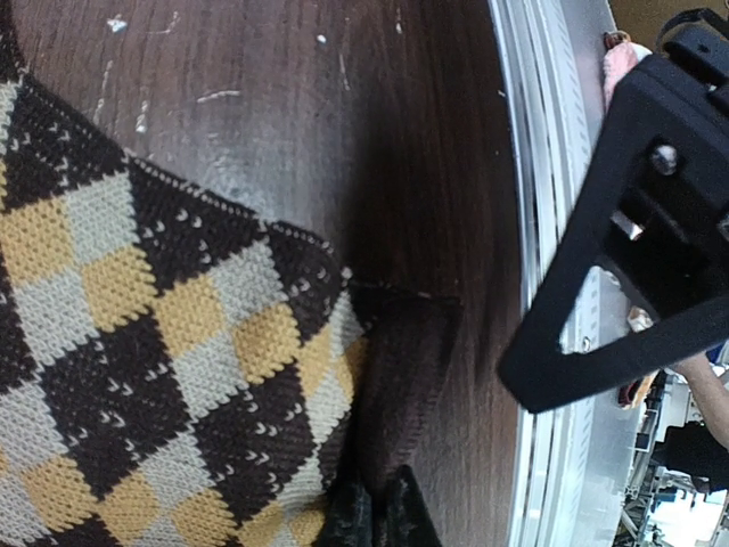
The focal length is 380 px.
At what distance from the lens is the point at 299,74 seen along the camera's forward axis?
0.08 meters

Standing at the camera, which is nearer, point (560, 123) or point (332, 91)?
point (332, 91)

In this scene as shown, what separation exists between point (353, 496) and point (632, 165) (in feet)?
0.31

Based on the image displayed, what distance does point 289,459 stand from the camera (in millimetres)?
74

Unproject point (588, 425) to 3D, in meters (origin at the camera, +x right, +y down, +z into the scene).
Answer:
(0.165, 0.109, 0.252)

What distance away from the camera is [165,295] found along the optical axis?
0.06 meters

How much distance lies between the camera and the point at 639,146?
0.212ft

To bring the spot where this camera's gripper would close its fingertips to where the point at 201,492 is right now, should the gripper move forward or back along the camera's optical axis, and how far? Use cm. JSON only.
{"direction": "back", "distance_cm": 3.1}

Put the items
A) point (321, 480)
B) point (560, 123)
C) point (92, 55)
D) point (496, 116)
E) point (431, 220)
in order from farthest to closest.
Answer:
point (560, 123) > point (496, 116) > point (431, 220) > point (321, 480) > point (92, 55)

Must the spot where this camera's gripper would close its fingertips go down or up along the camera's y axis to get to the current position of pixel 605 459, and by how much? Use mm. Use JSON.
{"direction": "down", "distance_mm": 133}

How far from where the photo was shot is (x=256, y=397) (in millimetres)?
70

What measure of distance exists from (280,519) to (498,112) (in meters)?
0.17

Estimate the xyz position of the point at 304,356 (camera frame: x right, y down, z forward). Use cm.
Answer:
(-1.4, 1.4, 7.6)

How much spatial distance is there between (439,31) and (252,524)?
0.538ft

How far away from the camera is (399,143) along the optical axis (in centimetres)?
10.7

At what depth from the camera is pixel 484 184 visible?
0.14 metres

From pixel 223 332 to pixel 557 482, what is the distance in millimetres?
246

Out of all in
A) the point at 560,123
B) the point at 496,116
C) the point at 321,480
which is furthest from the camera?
the point at 560,123

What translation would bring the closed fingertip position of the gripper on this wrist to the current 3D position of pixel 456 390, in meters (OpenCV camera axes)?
(0.027, -0.016, 0.036)

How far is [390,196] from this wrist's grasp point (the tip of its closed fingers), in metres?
0.08

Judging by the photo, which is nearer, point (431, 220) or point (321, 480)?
point (321, 480)

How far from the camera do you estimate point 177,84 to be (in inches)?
2.49

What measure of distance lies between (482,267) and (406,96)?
6.7 centimetres

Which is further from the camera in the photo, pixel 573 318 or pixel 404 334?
pixel 573 318

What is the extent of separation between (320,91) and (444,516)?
0.490 feet

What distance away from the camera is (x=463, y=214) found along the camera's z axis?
12.9 centimetres

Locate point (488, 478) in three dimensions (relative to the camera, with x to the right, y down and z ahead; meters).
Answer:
(0.050, 0.085, 0.150)
